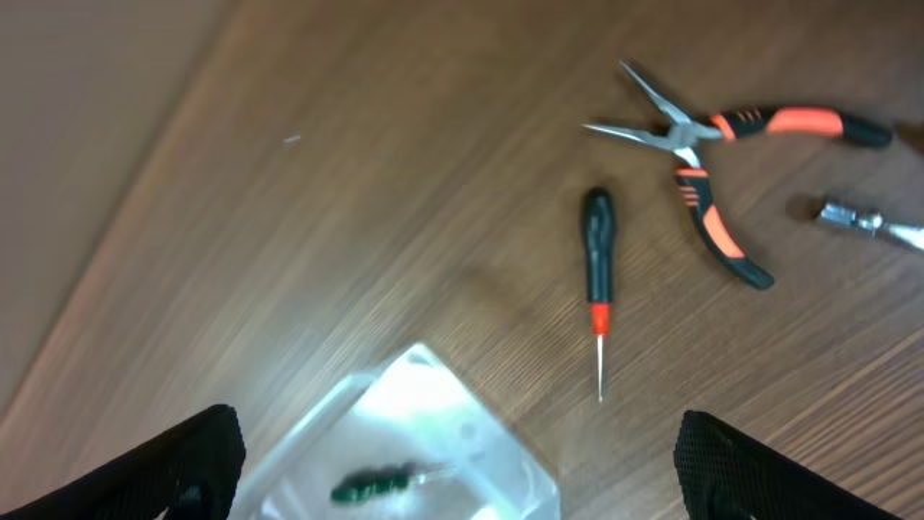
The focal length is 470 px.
Question: Do we move right or left to line up with the screwdriver near (598, 215)?
Answer: Right.

Question: What is the remaining forward travel for the fingers to reach the pliers?
Answer: 21.3 cm.

Question: In the image from the wrist camera, what shift lines the gripper up on the pliers?
Answer: 18.6 cm to the right, then 3.1 cm up.

Question: Determine if the end effector, advanced 10 cm along its pointing direction, would still be short of the screwdriver near (598, 215). Answer yes or no.
Answer: Yes.

